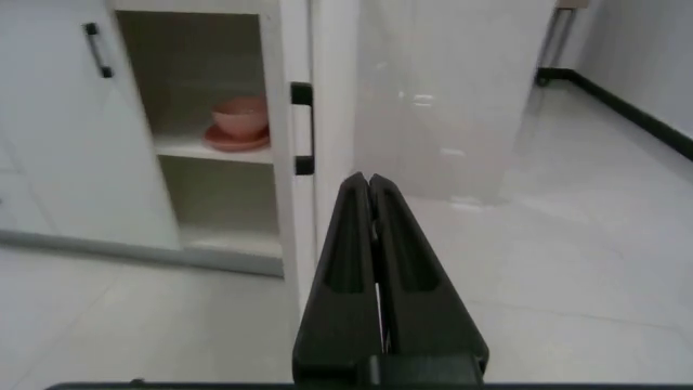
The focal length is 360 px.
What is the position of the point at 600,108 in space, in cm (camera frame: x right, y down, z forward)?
(154.4, -53.2, 209.7)

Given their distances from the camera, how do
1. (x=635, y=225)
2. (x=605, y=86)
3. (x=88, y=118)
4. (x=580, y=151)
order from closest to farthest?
(x=88, y=118), (x=635, y=225), (x=580, y=151), (x=605, y=86)

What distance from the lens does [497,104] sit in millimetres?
1236

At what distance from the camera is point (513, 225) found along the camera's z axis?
1219 mm

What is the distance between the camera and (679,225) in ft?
3.947

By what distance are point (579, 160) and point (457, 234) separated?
84.5cm

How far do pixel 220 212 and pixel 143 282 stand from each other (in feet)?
0.950

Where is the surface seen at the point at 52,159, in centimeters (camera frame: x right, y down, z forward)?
(-74.2, -9.5, 88.4)

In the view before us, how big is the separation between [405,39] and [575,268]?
89.1cm

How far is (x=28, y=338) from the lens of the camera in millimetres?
871

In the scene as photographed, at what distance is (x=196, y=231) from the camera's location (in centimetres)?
100.9

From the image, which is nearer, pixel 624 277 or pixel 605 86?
pixel 624 277

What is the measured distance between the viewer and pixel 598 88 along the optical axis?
2.420 metres

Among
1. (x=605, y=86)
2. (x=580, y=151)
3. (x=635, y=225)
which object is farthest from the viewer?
(x=605, y=86)

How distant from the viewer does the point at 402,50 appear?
117.2 centimetres

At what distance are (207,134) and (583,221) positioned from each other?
1.255 meters

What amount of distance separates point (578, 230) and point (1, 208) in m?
1.832

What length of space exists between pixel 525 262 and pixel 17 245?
5.371 feet

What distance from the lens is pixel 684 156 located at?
1636 millimetres

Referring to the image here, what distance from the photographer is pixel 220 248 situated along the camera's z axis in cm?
95.8

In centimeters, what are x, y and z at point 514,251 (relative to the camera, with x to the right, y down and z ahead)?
(54.2, 17.5, 111.5)

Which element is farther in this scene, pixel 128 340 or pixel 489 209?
pixel 489 209
